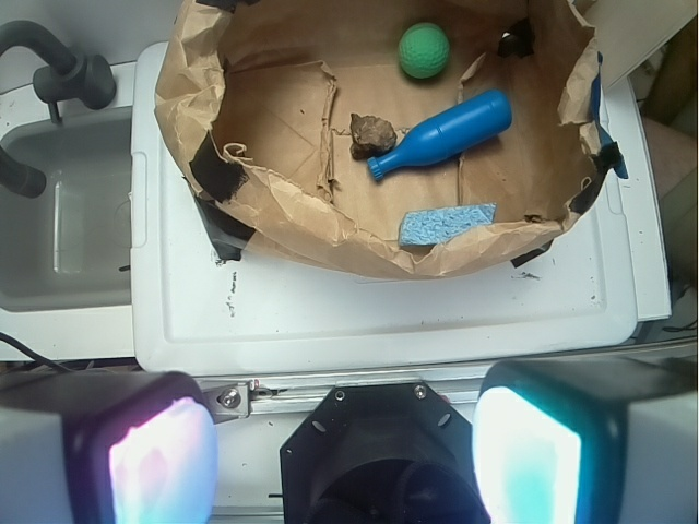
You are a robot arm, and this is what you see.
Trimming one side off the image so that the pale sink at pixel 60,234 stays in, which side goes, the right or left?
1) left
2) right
2) right
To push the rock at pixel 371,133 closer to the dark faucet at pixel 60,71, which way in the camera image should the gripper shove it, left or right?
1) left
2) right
1) left
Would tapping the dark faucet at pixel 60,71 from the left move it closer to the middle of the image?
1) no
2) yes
2) yes
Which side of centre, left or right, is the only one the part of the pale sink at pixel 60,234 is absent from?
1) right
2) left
1) right
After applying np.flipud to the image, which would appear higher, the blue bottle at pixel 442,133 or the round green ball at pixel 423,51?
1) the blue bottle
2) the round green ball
1) the blue bottle
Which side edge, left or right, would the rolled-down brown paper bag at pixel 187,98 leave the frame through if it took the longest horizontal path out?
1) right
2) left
1) right
